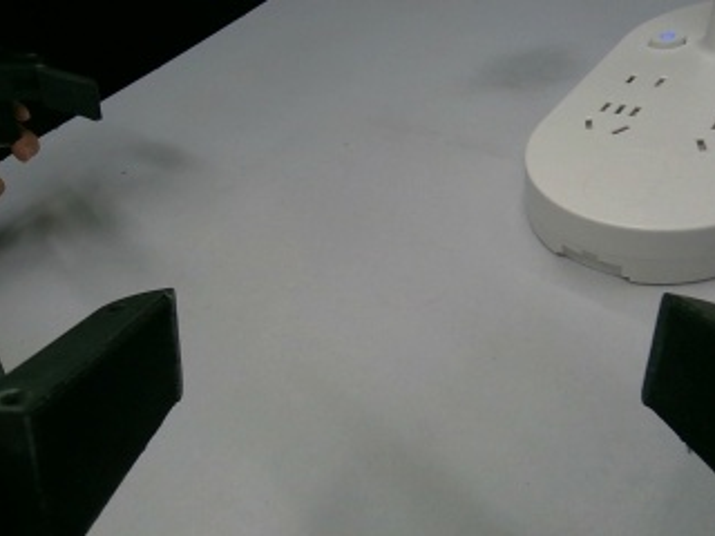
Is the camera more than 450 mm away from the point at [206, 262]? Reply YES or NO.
NO
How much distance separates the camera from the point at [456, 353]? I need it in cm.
18.9 cm
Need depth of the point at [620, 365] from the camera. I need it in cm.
16.6 cm
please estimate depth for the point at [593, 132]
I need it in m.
0.204 m
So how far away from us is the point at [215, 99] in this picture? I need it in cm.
42.9 cm
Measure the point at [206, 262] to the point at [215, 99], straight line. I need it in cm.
21.5 cm
